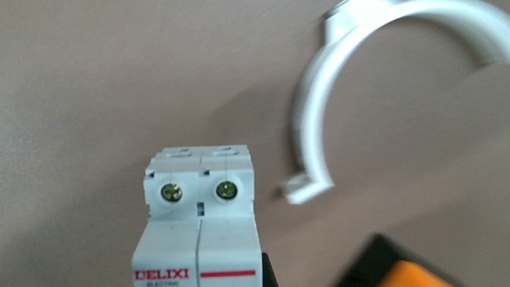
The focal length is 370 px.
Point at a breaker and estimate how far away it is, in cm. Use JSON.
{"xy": [197, 258], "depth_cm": 10.2}
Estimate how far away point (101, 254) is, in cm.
20.3
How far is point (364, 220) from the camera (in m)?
0.213
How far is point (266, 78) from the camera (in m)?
0.187
